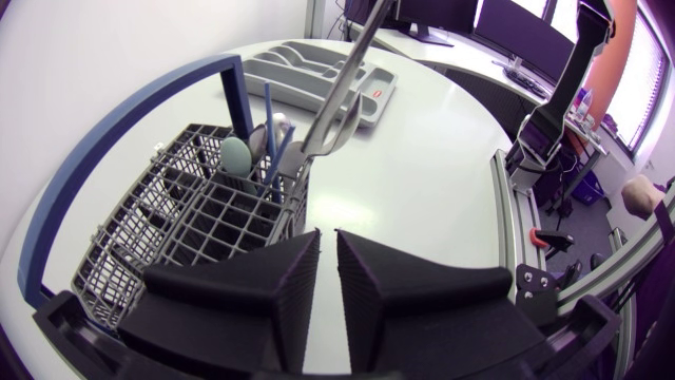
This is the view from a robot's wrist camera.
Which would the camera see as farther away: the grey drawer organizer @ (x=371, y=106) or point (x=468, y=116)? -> Point (x=468, y=116).
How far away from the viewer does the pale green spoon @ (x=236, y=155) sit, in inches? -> 7.0 inches.
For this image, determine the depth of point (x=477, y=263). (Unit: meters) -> 0.276 meters.
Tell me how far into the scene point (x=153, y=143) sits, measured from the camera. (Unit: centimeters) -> 37.2 centimeters.
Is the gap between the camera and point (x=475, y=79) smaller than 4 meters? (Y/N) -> Y.
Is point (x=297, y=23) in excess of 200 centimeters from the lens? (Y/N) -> N.
